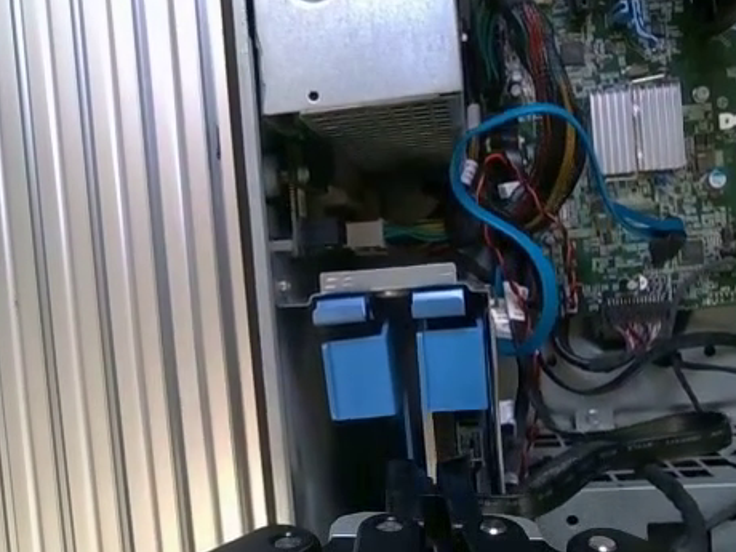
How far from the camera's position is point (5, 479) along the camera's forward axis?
39.9 centimetres

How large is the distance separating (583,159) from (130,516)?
1.077 ft

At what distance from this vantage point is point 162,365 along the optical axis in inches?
14.99

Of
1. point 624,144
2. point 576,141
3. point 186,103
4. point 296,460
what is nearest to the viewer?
point 296,460

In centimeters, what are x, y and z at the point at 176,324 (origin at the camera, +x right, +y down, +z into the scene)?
(-11.4, 2.9, 38.0)

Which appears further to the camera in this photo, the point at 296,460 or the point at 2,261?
the point at 2,261

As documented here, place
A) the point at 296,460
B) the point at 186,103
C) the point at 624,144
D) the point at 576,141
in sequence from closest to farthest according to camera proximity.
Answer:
the point at 296,460
the point at 576,141
the point at 624,144
the point at 186,103

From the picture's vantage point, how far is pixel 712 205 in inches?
12.47

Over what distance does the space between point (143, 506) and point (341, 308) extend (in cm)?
25.7

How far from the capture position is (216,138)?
0.377 metres

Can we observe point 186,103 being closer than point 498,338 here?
No

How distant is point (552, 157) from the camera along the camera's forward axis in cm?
26.8

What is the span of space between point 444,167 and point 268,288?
14.8cm

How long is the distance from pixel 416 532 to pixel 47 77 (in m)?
0.388

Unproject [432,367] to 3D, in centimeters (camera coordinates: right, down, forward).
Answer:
(2.1, 2.9, 20.1)

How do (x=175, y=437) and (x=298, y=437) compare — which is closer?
(x=298, y=437)

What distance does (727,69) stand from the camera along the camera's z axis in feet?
1.032

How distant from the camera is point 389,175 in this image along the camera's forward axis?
1.081 feet

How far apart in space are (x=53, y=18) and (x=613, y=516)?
0.409 m

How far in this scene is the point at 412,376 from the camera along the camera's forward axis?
0.217 metres

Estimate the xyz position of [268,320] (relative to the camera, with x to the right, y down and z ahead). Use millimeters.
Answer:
(-31, 14, 201)

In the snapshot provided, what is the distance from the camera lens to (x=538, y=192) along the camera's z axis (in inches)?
10.84

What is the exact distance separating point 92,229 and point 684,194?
1.097 ft
